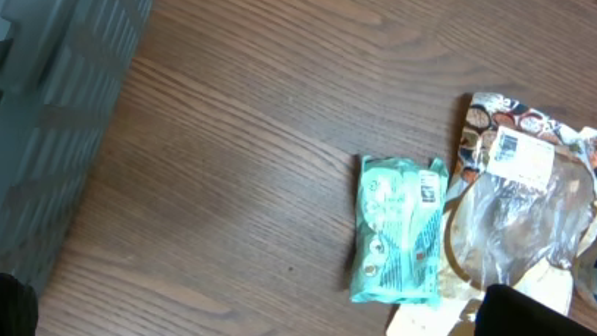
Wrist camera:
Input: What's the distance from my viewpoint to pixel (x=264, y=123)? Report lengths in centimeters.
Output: 40.7 centimeters from the camera.
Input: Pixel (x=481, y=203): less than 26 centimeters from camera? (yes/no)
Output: No.
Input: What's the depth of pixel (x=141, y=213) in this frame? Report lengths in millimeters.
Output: About 396 millimeters.
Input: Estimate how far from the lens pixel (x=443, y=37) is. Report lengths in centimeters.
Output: About 42.7 centimeters from the camera.
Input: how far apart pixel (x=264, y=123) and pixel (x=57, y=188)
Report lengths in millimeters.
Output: It comes to 181 millimeters.
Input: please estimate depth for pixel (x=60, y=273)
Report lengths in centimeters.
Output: About 38.7 centimeters from the camera.
